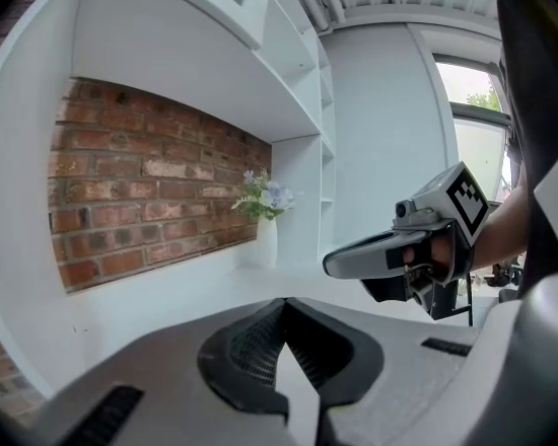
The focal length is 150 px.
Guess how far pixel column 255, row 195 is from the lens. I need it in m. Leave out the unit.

0.450

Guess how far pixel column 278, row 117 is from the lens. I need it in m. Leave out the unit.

0.433

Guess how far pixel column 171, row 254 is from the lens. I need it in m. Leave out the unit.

0.407

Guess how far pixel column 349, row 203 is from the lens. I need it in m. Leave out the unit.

0.811

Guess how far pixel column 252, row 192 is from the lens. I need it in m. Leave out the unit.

0.462

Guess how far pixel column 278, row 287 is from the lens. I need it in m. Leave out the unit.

0.424

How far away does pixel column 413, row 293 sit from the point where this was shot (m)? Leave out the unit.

0.137

